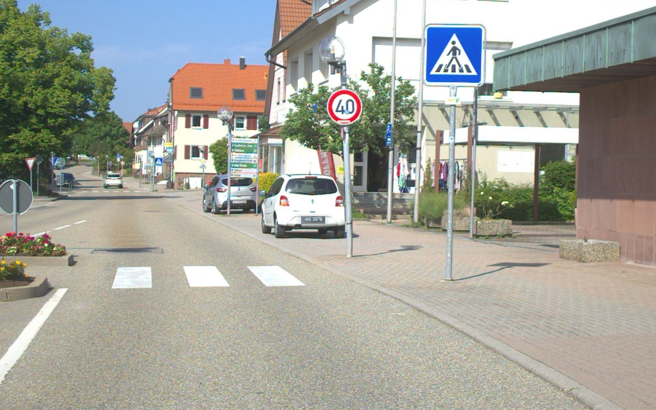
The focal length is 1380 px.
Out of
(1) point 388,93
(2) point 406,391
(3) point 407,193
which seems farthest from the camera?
(3) point 407,193

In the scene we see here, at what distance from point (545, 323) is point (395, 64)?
112 feet

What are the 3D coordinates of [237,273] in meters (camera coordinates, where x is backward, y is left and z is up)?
(-20.26, 1.33, -1.00)

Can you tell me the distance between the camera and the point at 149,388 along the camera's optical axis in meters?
9.69

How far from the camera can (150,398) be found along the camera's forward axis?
9238 millimetres

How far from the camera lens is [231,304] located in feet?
51.3

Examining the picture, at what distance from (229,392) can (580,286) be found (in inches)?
360

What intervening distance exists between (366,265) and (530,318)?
327 inches

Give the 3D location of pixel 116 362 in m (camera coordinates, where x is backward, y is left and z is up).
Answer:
(-10.97, 1.69, -1.25)

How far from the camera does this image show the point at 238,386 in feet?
31.9

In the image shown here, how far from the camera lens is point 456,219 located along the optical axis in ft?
113

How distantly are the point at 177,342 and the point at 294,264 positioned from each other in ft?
33.3

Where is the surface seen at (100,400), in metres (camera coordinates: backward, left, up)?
(-9.14, 1.52, -1.29)

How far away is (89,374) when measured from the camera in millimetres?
10318

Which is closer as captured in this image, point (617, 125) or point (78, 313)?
point (78, 313)

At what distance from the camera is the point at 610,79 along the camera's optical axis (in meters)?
21.7

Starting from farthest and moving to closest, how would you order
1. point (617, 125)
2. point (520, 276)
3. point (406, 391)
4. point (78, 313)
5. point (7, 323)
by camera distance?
point (617, 125)
point (520, 276)
point (78, 313)
point (7, 323)
point (406, 391)

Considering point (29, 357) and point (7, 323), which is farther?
point (7, 323)

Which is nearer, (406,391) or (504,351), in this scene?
(406,391)

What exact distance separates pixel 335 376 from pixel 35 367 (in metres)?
2.34

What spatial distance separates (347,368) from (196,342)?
2020 millimetres

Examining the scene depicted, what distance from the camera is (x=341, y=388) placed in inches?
380

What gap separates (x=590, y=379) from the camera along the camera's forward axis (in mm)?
9893
